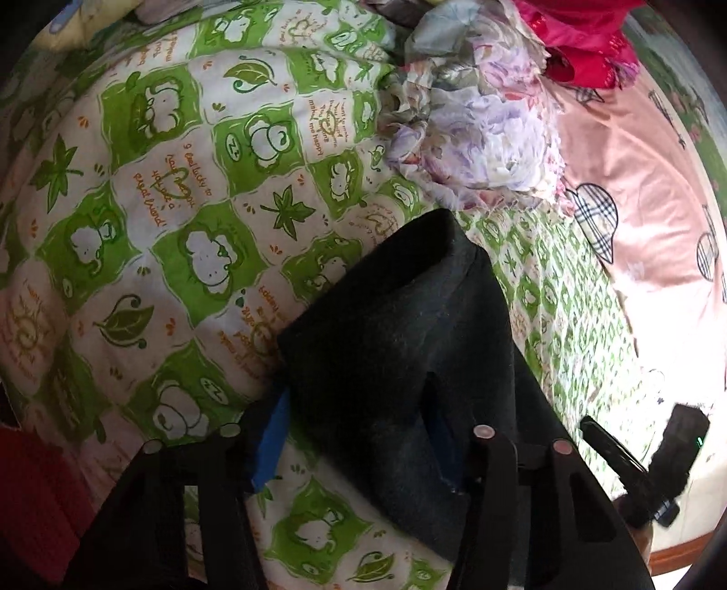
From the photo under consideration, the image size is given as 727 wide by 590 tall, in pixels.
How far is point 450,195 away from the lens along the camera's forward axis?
8.52 inches

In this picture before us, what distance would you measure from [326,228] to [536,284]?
0.829ft

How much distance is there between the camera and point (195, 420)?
0.088 metres

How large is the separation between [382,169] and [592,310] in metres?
0.456

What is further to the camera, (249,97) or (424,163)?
(424,163)

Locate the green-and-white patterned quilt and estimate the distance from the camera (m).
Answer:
[181, 218], 0.100 m

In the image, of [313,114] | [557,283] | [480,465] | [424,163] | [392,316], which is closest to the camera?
[480,465]

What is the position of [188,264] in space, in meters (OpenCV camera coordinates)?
(-0.069, -0.017, 0.100)

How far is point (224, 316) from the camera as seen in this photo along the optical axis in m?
0.104

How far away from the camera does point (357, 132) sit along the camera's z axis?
0.537ft

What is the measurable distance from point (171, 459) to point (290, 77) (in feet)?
0.568

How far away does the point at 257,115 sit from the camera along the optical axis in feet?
0.352

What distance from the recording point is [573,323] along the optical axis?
312 mm

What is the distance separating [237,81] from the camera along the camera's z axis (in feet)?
0.300

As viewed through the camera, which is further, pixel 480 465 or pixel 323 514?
pixel 323 514

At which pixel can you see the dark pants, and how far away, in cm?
[400,336], 9.2 cm

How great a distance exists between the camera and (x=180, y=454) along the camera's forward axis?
64 millimetres

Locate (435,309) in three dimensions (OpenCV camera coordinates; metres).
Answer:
(0.030, 0.002, 0.103)

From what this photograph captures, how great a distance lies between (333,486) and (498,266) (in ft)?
0.750

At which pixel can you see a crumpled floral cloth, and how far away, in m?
[482,136], 0.206 m
